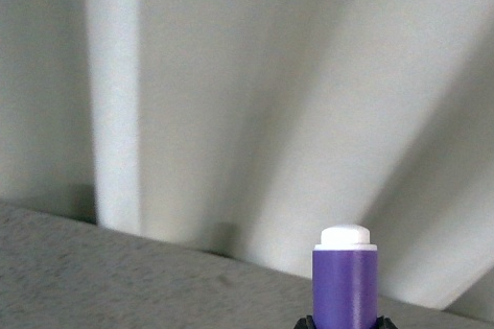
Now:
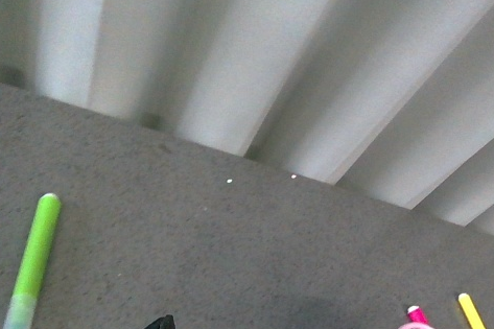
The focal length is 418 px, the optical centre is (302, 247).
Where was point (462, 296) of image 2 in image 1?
out of view
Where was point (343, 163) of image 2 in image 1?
[457, 288]
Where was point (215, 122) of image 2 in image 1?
[287, 247]
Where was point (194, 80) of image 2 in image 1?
[261, 200]
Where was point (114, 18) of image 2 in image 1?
[155, 147]
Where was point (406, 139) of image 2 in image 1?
out of view
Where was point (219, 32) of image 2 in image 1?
[286, 149]
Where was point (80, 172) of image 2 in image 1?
[114, 326]
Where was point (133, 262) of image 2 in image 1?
out of view
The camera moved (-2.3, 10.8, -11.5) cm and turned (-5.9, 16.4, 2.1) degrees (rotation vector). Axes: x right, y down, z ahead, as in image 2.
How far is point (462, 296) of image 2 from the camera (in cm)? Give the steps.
In image 1: out of view, so can't triangulate
Depth ≈ 60.7 cm
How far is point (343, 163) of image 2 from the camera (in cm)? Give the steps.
In image 1: (457, 288)
Lens distortion: small
Without the rotation = (457, 288) rotated by (5.9, -16.4, -2.1) degrees = (331, 240)
Parallax in y = 240 - 163 = 77 px
Pixels from centre = 240 - 247 = -7 px
Depth = (focal length * move down - pixels from centre * move ahead) / parallax = (418 * 10.8 - (-7) * (-11.5)) / 77 = (4514.4 - 80.5) / 77 = 4433.9 / 77 = 57.6 cm
